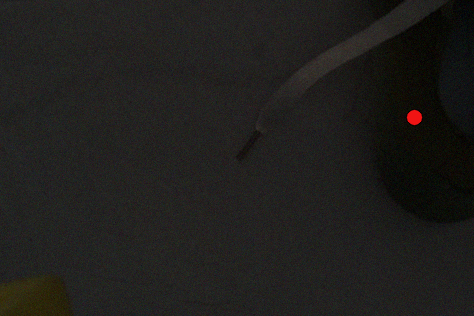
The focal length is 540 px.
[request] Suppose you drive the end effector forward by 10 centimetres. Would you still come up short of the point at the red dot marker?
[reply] yes
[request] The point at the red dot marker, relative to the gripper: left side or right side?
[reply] right
